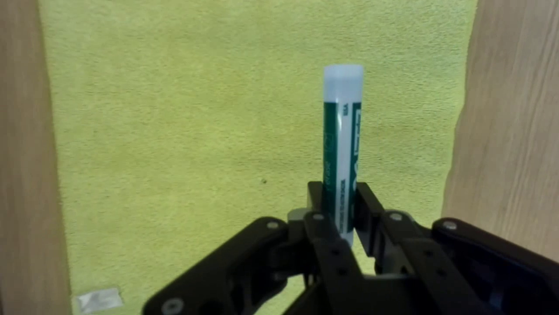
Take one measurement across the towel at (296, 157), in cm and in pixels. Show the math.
True size ≈ 31.5 cm
Edge pixels: (57, 157), (450, 157)
Size in pixels = 450 − 57 = 393 px
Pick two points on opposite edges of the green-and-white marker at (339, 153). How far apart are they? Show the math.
True size ≈ 1.6 cm
Edge pixels: (323, 153), (357, 155)
Size in pixels = √((357 − 323)² + (155 − 153)²) = 34 px
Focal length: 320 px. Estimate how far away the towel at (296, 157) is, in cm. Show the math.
Depth = focal length × true size ÷ size in pixels = 320 × 31.5 ÷ 393 = 25.6 cm
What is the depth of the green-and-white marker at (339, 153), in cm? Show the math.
Depth = focal length × true size ÷ size in pixels = 320 × 1.6 ÷ 34 = 15.1 cm
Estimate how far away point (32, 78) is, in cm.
23.8
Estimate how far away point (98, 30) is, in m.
0.232
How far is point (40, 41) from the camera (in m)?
0.233
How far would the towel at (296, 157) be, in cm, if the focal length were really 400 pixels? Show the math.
Depth = focal length × true size ÷ size in pixels = 400 × 31.5 ÷ 393 = 32.1 cm
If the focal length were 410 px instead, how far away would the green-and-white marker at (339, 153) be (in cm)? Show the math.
Depth = focal length × true size ÷ size in pixels = 410 × 1.6 ÷ 34 = 19.3 cm
